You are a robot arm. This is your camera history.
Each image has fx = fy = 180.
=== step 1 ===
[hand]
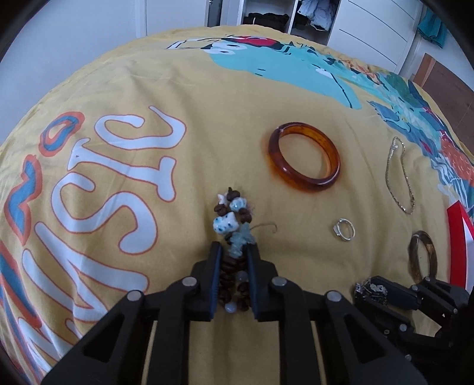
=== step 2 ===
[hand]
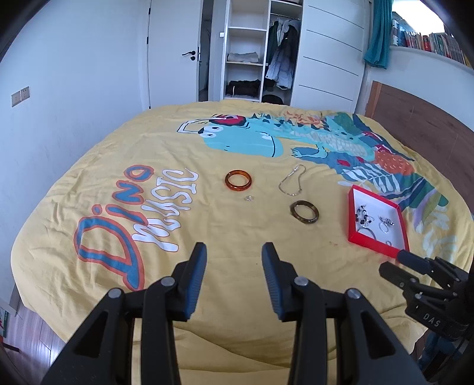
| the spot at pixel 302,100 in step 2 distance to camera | 145.9 centimetres |
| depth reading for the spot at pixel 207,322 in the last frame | 23.2 centimetres |
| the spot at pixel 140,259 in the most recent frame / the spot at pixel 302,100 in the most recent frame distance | 177.7 centimetres |
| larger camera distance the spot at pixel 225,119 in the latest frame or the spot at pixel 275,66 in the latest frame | the spot at pixel 275,66 in the latest frame |
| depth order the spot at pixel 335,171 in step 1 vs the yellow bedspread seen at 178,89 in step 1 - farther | the yellow bedspread seen at 178,89 in step 1 |
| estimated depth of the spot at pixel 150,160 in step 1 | 13.4 centimetres |
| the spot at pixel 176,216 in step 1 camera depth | 11.5 centimetres |
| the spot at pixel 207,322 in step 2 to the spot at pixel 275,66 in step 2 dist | 184.8 centimetres |
